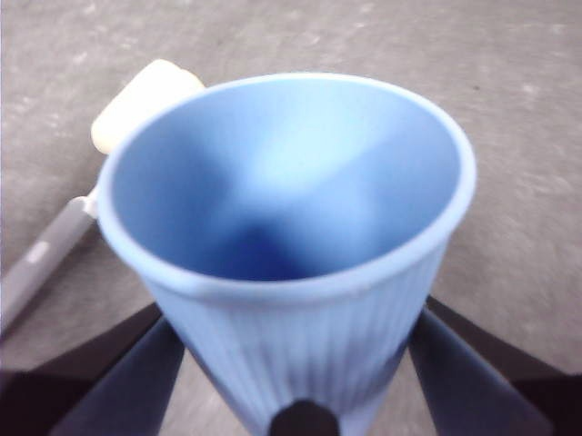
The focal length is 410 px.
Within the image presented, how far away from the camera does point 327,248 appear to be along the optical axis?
14.2 cm

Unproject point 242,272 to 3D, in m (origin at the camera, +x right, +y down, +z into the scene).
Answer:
(-0.019, 0.019, 0.141)

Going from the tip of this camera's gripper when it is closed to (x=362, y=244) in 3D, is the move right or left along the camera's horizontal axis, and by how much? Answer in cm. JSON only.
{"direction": "right", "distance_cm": 2.1}

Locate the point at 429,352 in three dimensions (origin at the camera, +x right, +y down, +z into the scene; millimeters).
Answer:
(35, 36, 110)

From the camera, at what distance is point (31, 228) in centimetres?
27.8

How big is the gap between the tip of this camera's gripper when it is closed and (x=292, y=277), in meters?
0.02

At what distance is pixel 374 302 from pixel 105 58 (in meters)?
0.39

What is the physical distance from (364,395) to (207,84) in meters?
0.31

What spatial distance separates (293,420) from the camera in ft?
0.25

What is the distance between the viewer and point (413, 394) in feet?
0.67

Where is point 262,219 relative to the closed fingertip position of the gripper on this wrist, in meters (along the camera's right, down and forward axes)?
(-0.012, -0.025, 0.001)

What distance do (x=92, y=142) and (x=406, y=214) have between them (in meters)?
0.29

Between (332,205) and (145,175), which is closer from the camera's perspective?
(145,175)

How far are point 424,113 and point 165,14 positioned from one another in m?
0.39

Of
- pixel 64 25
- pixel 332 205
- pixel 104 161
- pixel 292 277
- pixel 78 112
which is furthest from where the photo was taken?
pixel 64 25

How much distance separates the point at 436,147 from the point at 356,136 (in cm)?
2.8

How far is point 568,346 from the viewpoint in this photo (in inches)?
8.41

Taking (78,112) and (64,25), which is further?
(64,25)

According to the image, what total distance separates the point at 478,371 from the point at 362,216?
0.177 ft

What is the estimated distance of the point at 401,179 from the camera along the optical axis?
4.20 inches

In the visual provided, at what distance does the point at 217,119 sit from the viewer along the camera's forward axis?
0.11 metres

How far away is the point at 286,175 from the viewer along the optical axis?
0.419ft

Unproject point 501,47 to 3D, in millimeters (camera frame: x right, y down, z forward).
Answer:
(170, -142, 344)

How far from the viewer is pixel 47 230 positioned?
253mm

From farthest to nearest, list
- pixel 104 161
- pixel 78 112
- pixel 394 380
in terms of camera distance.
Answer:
pixel 78 112
pixel 104 161
pixel 394 380

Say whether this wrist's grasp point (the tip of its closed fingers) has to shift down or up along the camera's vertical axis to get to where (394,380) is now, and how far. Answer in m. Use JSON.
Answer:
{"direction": "down", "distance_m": 0.057}
